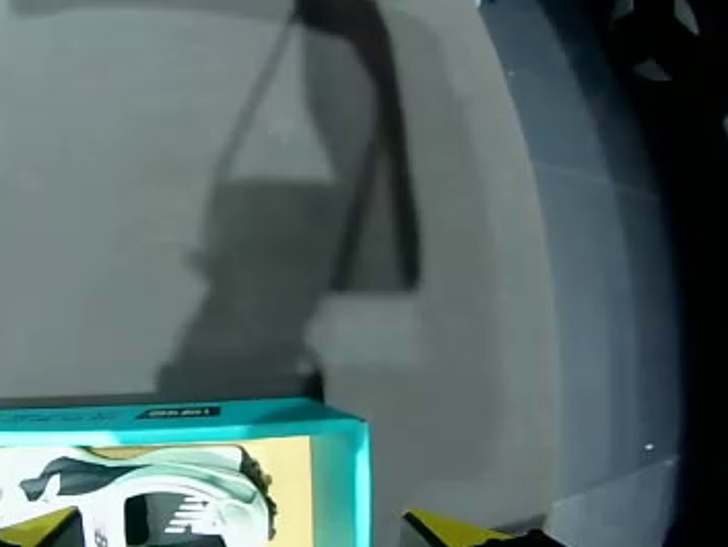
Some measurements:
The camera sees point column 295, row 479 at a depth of 33.8 cm.
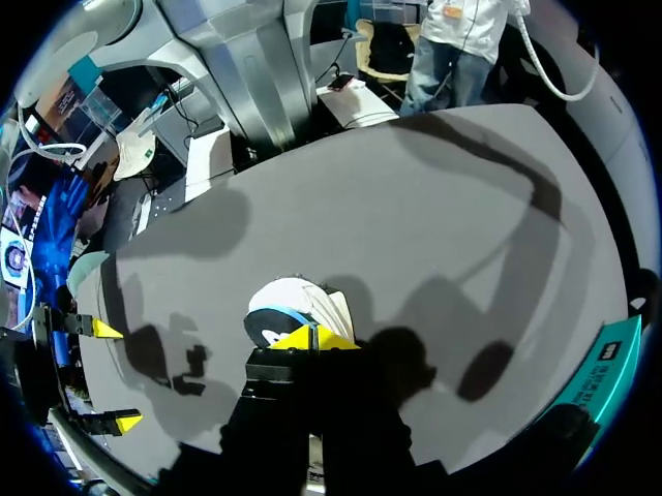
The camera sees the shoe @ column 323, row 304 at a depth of 18.0 cm.
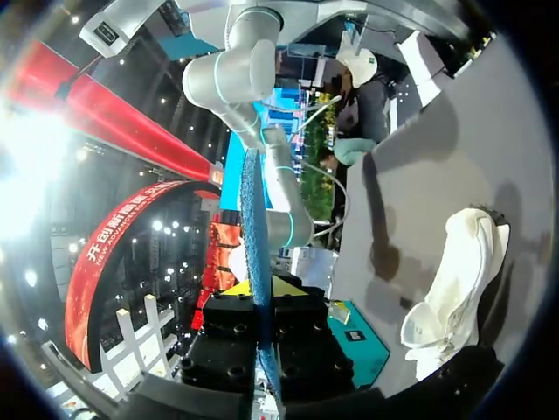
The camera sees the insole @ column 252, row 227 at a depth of 8.1 cm.
